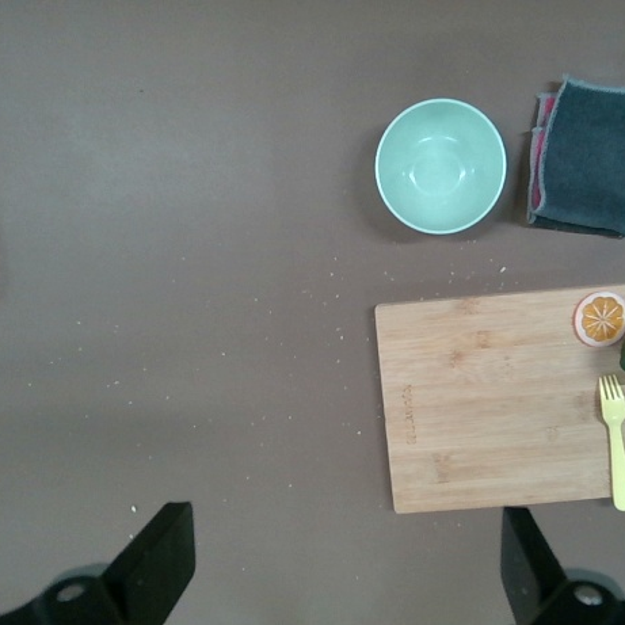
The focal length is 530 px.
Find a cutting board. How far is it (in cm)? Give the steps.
Position in the image: (490, 376)
Edges: (533, 291), (550, 501)
Span in pixels = √((550 - 533)² + (501 - 291)²) = 211 px
Real span ≈ 23.7 cm
Distance = focal length · real span / span in pixels = 530 · 23.7 / 211 = 59.5 cm
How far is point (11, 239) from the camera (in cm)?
55.4
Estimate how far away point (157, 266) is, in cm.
55.7
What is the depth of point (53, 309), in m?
0.569
